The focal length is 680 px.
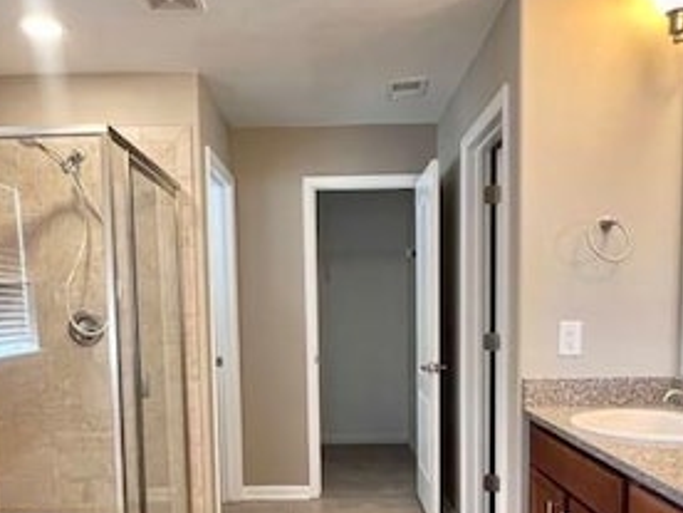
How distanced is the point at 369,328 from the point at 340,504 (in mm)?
1997

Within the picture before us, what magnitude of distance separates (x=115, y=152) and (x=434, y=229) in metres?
1.63

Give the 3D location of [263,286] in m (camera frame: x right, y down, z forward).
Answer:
(-0.48, 0.21, 4.09)

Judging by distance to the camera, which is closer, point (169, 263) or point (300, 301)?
point (169, 263)

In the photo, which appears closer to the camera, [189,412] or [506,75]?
[506,75]

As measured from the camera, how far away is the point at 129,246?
2.62 m

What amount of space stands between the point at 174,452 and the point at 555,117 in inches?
82.4

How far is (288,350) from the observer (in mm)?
4043

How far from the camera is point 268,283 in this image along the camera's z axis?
4.09 m

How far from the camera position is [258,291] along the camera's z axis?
4.08 m

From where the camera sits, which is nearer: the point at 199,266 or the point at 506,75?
the point at 506,75

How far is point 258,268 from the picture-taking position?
4.09 metres

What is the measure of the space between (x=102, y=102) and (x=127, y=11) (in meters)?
0.73

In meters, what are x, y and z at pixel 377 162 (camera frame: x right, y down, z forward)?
(0.20, -0.53, 4.23)

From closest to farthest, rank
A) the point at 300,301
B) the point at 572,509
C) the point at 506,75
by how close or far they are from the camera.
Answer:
the point at 572,509
the point at 506,75
the point at 300,301

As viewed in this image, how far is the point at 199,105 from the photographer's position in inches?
130

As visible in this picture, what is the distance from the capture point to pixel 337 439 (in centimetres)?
563

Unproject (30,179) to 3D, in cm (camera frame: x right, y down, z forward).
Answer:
(-129, -30, 285)

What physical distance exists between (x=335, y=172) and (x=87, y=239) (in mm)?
1799

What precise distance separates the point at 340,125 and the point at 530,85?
6.27ft

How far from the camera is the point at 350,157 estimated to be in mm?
4219

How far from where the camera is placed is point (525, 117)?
7.93ft

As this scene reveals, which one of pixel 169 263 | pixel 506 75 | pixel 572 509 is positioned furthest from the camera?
pixel 169 263
